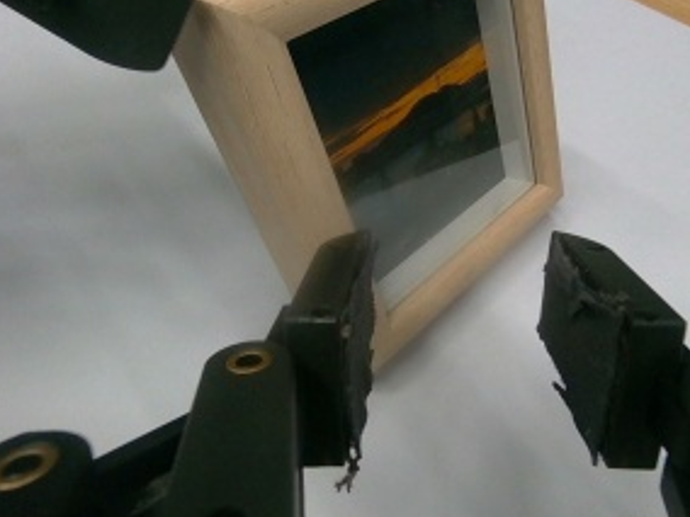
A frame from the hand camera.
The camera is separated from pixel (122, 389) by 188 mm.
The distance from the camera to pixel (460, 379) is 182 mm.
Relative to pixel (217, 367), pixel (205, 328) is further back by 131 mm.
In the real scene, pixel (217, 367) and pixel (205, 98) are separated by 98 mm, point to point.
Of pixel (205, 98) and pixel (477, 158), the one in front from the camera's view is pixel (205, 98).
The straight-line distance between pixel (95, 27) and pixel (205, 328) is 122 mm.
The camera sees pixel (95, 27) at a depth of 100 mm.
